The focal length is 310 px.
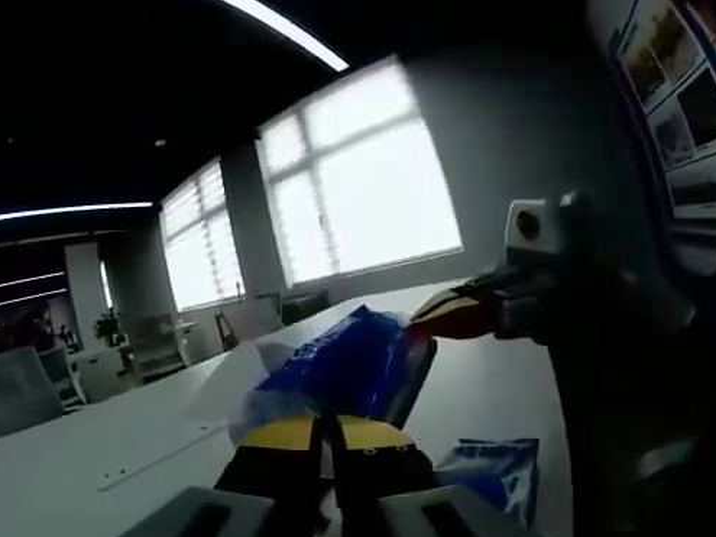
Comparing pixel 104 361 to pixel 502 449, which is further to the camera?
pixel 104 361

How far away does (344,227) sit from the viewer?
2.867m

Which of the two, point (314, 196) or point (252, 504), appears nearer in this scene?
point (252, 504)

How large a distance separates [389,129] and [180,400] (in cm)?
251.0

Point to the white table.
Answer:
[65, 485]

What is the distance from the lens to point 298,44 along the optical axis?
1707 millimetres

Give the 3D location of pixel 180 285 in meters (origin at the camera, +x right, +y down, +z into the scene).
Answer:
(-2.846, 0.273, 4.339)

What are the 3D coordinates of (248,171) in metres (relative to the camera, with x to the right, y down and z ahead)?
(-1.280, -1.150, 3.330)

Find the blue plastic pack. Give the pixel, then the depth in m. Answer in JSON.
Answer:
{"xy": [347, 362], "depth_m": 0.144}

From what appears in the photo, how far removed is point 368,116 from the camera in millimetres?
2557

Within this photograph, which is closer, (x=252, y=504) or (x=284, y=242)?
(x=252, y=504)

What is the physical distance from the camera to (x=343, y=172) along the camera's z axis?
9.133ft

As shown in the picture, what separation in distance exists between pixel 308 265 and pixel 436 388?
2.736 metres

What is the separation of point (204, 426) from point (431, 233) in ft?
7.334

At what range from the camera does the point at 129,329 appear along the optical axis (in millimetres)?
2114

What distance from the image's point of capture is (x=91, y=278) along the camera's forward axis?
4.159 m

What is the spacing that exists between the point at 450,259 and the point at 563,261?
222.7 cm

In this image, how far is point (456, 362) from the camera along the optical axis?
0.595m

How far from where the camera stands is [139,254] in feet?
15.132
